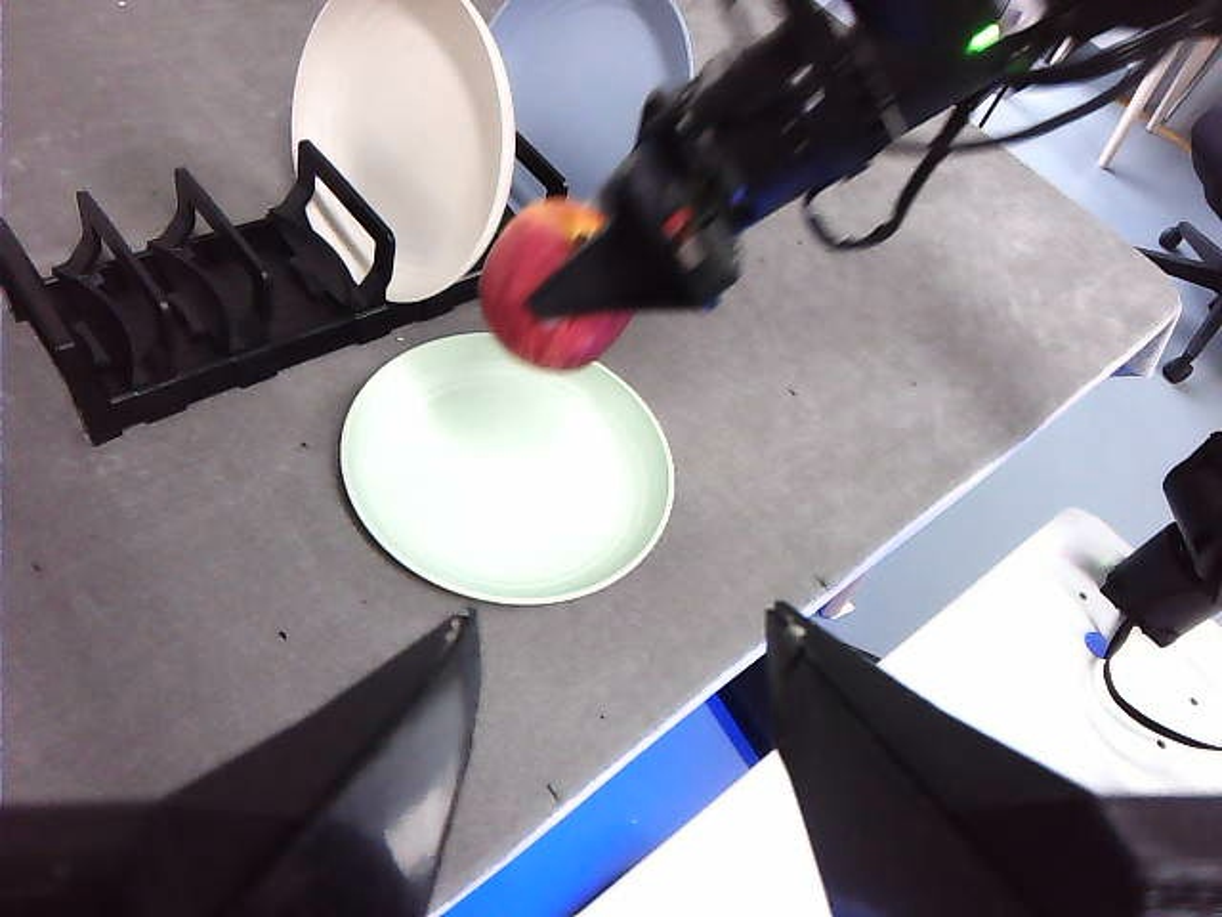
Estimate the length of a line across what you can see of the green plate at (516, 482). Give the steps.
Real size ~ 19.8 cm
Edges: (345, 430), (668, 516)
Size in the image = sqrt((668 - 345)**2 + (516 - 430)**2) = 334 px
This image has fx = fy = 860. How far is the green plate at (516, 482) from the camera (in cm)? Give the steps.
Depth = focal length * real size / size in the image = 860 * 19.8 / 334 = 51.0 cm
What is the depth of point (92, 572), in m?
0.443
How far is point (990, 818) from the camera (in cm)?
7.1
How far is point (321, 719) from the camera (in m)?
0.095
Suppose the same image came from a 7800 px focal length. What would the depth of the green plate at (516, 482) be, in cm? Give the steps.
Depth = focal length * real size / size in the image = 7800 * 19.8 / 334 = 462.4 cm
